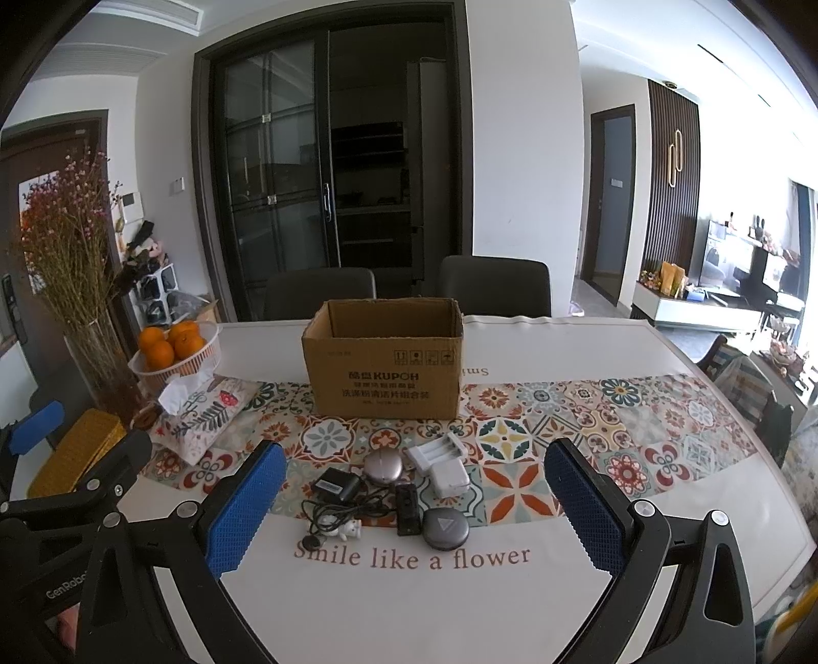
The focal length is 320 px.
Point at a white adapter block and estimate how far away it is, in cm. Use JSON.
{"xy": [450, 480], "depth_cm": 36.7}
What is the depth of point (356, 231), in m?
3.317
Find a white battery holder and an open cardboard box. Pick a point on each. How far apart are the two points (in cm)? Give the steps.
White battery holder: pixel (435, 450), depth: about 43.8 cm
Open cardboard box: pixel (384, 368), depth: about 45.9 cm
Difference in the image plane: about 13.9 cm
Depth difference = 45.9 - 43.8 = 2.1 cm
Straight-line distance = sqrt(difference in the image plane^2 + depth difference^2) = sqrt(13.9^2 + 2.1^2) = 14.1 cm
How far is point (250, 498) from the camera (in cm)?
8.0
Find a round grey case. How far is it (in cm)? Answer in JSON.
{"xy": [384, 468], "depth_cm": 38.9}
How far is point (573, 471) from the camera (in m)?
0.085
